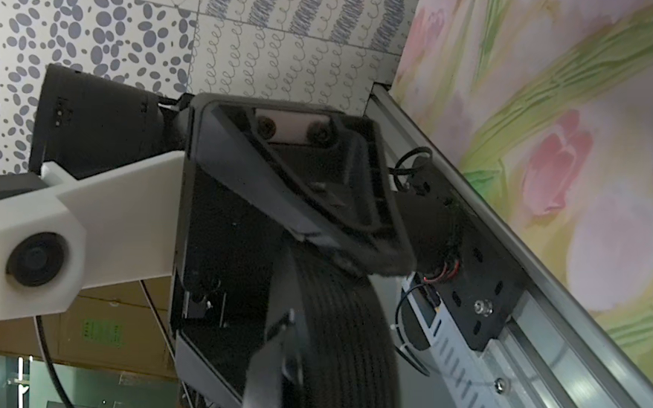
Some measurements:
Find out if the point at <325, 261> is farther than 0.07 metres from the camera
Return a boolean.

True

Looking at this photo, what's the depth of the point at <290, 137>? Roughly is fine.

0.18 metres.

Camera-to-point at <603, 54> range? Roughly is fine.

0.35 metres.

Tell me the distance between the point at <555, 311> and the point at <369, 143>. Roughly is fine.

0.23 metres.

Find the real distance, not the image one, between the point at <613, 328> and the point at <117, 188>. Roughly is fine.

0.28 metres.

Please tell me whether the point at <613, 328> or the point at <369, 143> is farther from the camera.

The point at <613, 328>.

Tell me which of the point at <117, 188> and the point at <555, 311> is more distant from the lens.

The point at <555, 311>.

